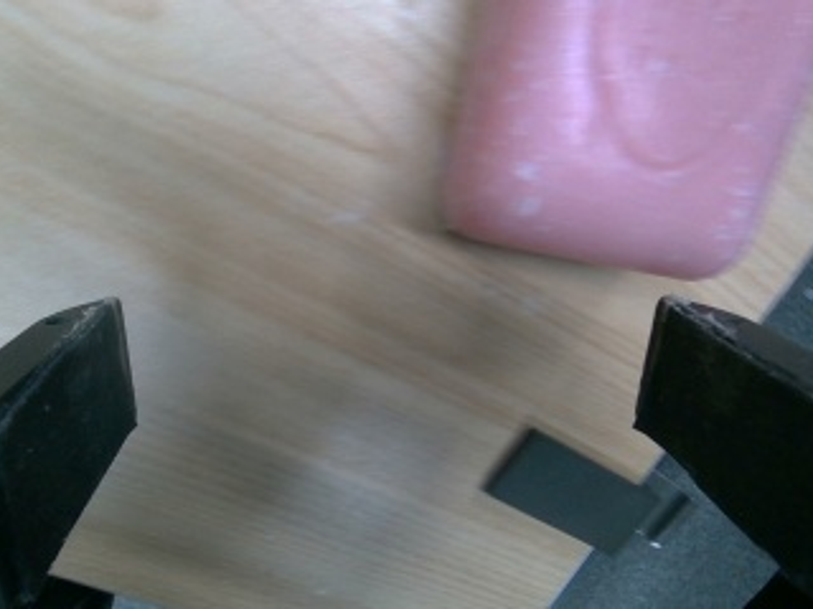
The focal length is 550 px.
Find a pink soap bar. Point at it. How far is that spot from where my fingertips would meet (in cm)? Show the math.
Where the fingertips would meet: pixel (398, 336), depth ~ 11.2 cm
Pink soap bar: pixel (633, 95), depth ~ 8.3 cm
Ahead = object depth - fingertip depth = 8.3 - 11.2 = -2.9 cm
Right of the fingertips ~ 3.3 cm
Down from the fingertips ~ -3.8 cm
Distance = sqrt(ahead**2 + right**2 + down**2) = sqrt((-2.9)**2 + 3.3**2 + (-3.8)**2) = 5.8 cm
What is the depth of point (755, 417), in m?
0.069
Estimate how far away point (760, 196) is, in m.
0.091
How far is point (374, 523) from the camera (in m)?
0.136
